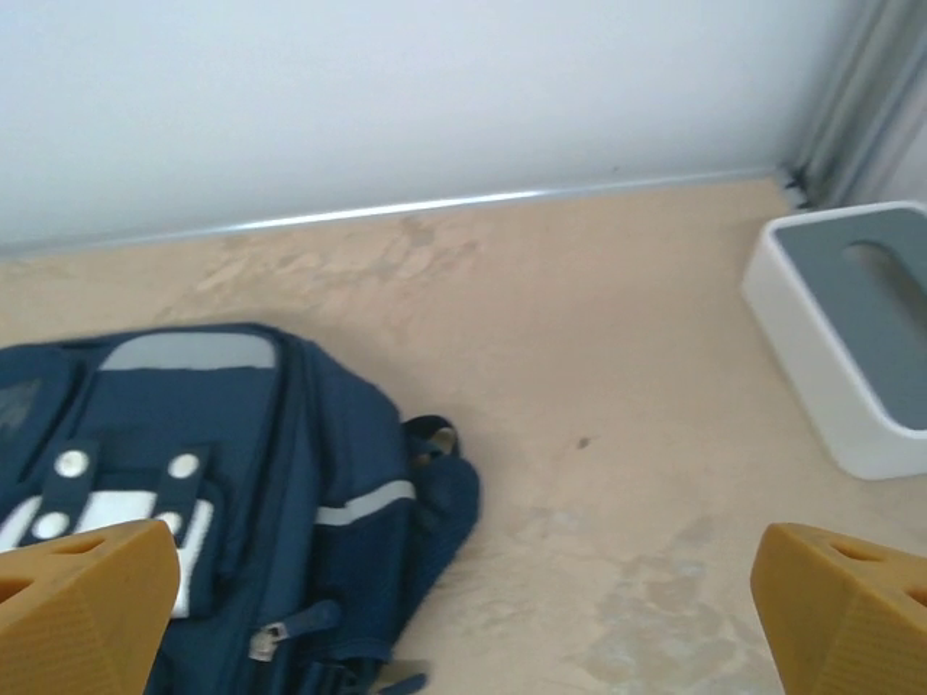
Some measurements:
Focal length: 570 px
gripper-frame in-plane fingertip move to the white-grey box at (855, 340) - right: 23.8 centimeters, down: 8.1 centimeters
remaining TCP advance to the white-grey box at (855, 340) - 24.4 centimeters
